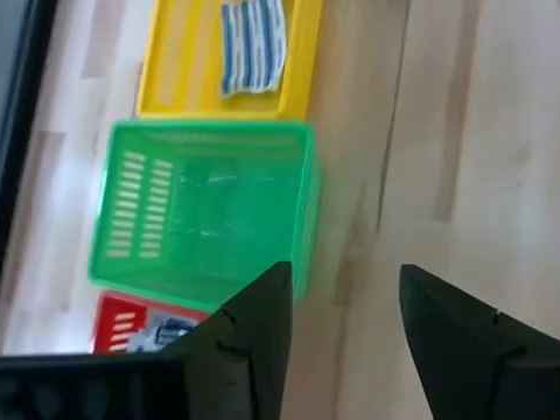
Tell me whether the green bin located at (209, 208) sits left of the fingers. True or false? True
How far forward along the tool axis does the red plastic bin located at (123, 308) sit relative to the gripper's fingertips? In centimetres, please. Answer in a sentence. To be level with the red plastic bin located at (123, 308), the gripper must still advance 12.2 centimetres.
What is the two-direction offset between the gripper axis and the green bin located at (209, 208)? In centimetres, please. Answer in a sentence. To line the gripper up with the green bin located at (209, 208) in its own frame, it should move 9.2 centimetres to the left and 4.0 centimetres down.
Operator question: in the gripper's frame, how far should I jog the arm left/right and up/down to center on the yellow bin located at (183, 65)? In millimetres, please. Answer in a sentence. The in-plane displacement from the gripper axis to the yellow bin located at (183, 65) amounts to 108 millimetres to the left and 63 millimetres up.
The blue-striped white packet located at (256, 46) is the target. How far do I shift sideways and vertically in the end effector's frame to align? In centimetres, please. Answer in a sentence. The alignment correction needed for the blue-striped white packet located at (256, 46) in the tool frame is 5.5 centimetres to the left and 7.7 centimetres up.
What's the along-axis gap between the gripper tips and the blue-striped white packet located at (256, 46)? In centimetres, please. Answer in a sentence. Depth-wise, along the approach, the blue-striped white packet located at (256, 46) lies in front of the fingers by 21.3 centimetres.
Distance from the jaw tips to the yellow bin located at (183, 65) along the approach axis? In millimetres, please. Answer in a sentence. Projected onto the approach axis, the distance from the fingertips to the yellow bin located at (183, 65) comes to 201 millimetres.
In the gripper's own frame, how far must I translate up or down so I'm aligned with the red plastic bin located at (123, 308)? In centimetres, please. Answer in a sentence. In the tool frame, the vertical correction needed to align with the red plastic bin located at (123, 308) is 9.3 centimetres down.
